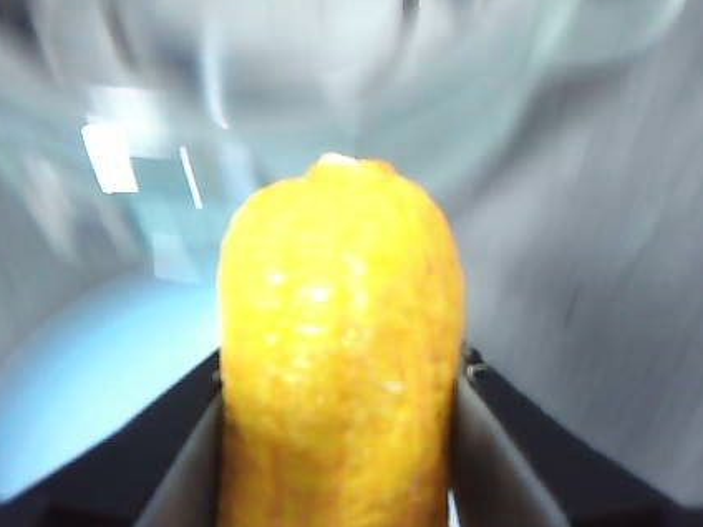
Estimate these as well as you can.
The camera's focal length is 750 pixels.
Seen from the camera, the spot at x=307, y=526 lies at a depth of 0.10 meters.
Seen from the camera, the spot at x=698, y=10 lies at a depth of 0.35 meters.
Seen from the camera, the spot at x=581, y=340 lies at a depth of 0.31 meters.
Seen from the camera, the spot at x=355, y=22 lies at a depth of 0.33 meters.
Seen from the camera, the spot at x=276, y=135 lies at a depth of 0.21 meters.
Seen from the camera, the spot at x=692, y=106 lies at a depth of 0.34 meters.
